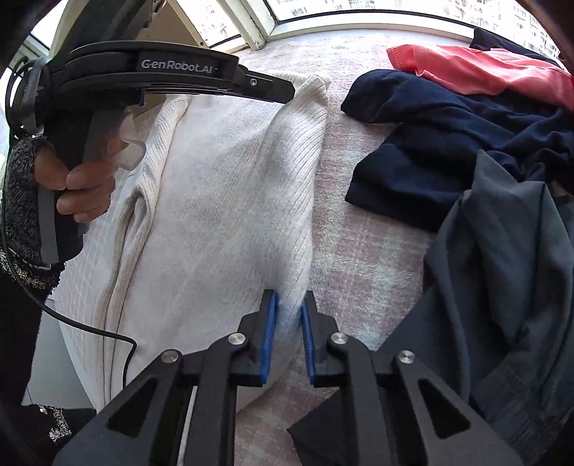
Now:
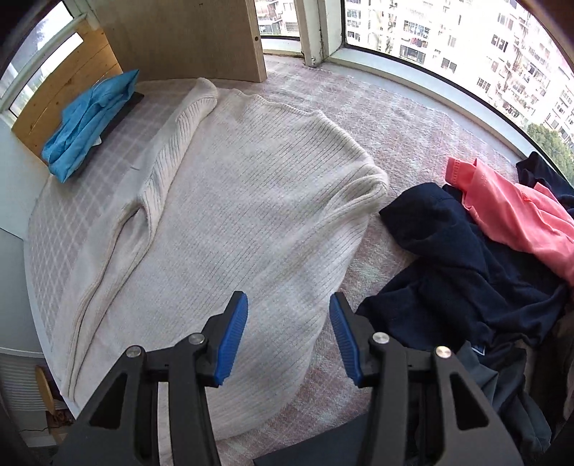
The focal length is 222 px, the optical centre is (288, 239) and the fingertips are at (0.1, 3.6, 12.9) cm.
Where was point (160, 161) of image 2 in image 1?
[149, 156]
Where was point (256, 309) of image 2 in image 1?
[245, 220]
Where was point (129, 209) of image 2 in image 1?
[130, 203]
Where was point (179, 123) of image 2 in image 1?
[159, 126]
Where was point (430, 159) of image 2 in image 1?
[378, 64]
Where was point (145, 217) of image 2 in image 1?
[144, 202]
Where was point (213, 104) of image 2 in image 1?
[185, 106]
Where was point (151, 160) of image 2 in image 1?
[142, 159]
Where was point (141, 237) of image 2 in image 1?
[143, 219]
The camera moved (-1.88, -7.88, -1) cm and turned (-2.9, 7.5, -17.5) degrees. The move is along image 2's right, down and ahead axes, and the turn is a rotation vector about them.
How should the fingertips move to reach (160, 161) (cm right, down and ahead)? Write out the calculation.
In image 1: (149, 156)
Lens distortion: too large to triangulate
Estimated depth ≈ 19.7 cm
Right of the camera ≈ -13.7 cm
Down from the camera ≈ -8.3 cm
From the fingertips = (right, down, depth) - fingertips = (-13.7, -8.3, 19.7) - (0.1, 3.6, 12.9) = (-13.8, -11.9, 6.8) cm
Between the fingers? no
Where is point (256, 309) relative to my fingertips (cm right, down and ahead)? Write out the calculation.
In image 1: (245, 220)
Lens distortion: small
Without the rotation = (245, 220) rotated by (2.9, -7.5, 17.5) degrees = (224, 191)
Shift in y = 191 - 309 = -118 px
Pixels from centre = 191 - 239 = -48 px
Depth = (focal length * move down - pixels from centre * move ahead) / shift = (222 * (-7.88) - (-48) * (-1)) / (-118) = (-1749.36 - 48) / (-118) = -1797.36 / (-118) = 15.2 cm
Right of the camera ≈ -2.3 cm
Down from the camera ≈ 5.0 cm
From the fingertips = (right, down, depth) - fingertips = (-2.3, 5.0, 15.2) - (0.1, 3.6, 12.9) = (-2.4, 1.4, 2.3) cm
Between the fingers? no
